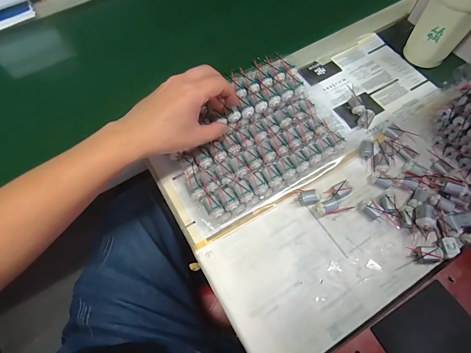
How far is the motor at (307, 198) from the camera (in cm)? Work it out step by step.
Edge pixels: (297, 198), (319, 198)
Real size: about 3.0 cm
Apparent size = 319 - 297 = 22 px
Focal length: about 280 px
Depth = focal length * real size / apparent size = 280 * 3.0 / 22 = 38.2 cm
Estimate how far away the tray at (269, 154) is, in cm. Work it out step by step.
Edge pixels: (172, 178), (305, 85)
Real size: about 23.7 cm
Apparent size = sqrt((305 - 172)^2 + (178 - 85)^2) = 162 px
Depth = focal length * real size / apparent size = 280 * 23.7 / 162 = 41.0 cm
